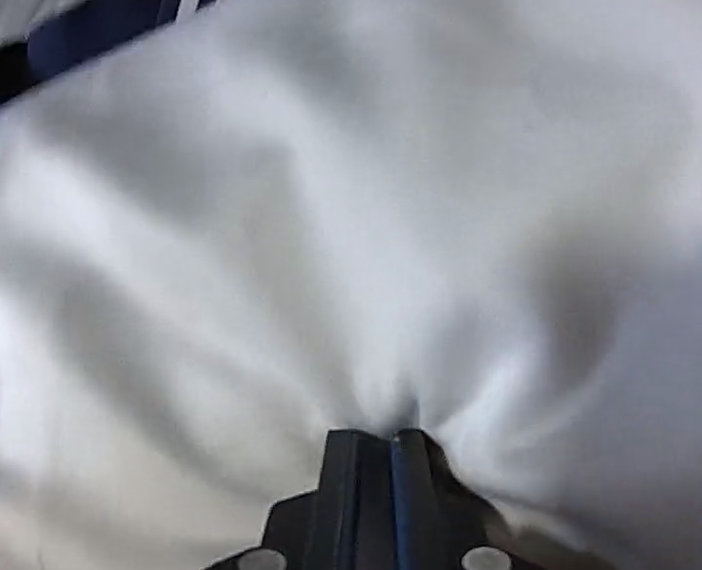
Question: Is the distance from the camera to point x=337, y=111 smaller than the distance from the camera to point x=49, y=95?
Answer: Yes

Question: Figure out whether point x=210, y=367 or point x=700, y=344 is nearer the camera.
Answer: Of point x=700, y=344 and point x=210, y=367, nearest the camera position is point x=700, y=344.

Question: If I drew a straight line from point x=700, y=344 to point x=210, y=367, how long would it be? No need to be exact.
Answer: The direct distance between point x=700, y=344 and point x=210, y=367 works out to 10 cm.

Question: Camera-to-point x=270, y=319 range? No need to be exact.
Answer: Looking through the camera, point x=270, y=319 is about 13 cm away.

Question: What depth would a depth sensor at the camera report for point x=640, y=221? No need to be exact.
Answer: The camera sees point x=640, y=221 at a depth of 10 cm.

